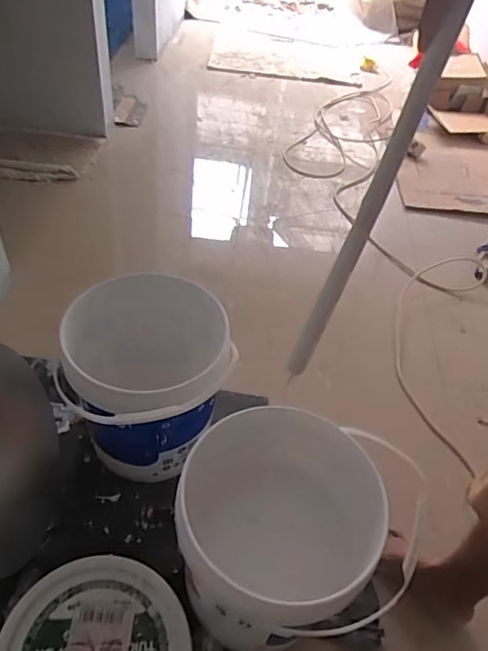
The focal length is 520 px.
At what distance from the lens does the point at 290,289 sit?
2.12 m

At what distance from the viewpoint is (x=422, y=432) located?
1.24 metres

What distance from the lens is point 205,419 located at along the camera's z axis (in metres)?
1.00

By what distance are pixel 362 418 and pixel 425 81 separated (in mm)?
972

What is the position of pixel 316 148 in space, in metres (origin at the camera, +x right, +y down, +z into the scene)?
(0.301, -0.736, 2.161)

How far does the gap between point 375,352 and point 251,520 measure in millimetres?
672

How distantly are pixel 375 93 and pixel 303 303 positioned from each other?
127.6 centimetres

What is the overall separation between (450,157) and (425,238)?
1.801 ft

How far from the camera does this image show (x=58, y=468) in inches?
41.82

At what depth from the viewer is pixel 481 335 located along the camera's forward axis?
149.7 cm

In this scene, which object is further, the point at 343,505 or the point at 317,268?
the point at 317,268

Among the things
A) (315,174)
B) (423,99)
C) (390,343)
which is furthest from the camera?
(315,174)

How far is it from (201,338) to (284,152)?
1.22 meters

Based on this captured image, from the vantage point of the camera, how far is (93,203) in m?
1.84

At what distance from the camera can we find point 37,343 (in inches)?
55.49

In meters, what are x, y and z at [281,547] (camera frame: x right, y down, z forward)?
(0.062, 0.364, 0.850)

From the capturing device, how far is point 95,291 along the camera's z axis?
975 millimetres

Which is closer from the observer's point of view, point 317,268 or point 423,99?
point 423,99

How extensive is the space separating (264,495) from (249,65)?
2.43m

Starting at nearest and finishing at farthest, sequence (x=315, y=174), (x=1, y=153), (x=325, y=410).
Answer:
(x=325, y=410) < (x=1, y=153) < (x=315, y=174)

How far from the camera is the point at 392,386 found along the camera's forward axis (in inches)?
52.06

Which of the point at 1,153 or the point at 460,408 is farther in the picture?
the point at 1,153

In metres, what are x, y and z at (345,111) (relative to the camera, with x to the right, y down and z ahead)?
(0.485, -1.022, 2.476)
